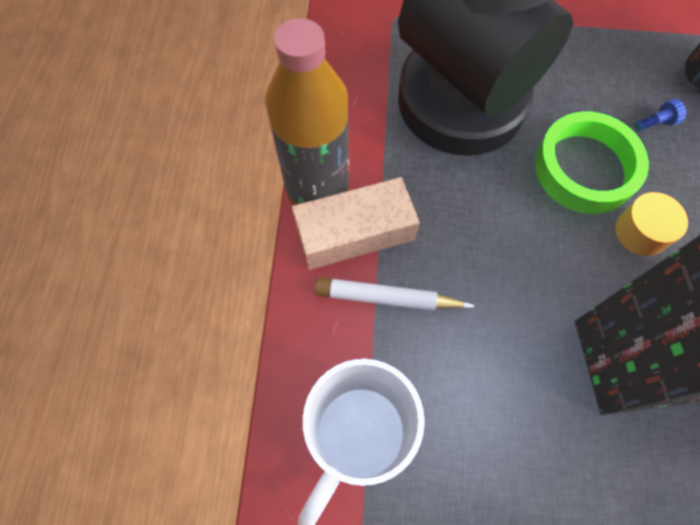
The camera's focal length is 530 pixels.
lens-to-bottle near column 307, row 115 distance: 35 cm
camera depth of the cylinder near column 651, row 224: 44 cm
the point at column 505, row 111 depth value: 46 cm
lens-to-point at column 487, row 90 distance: 40 cm
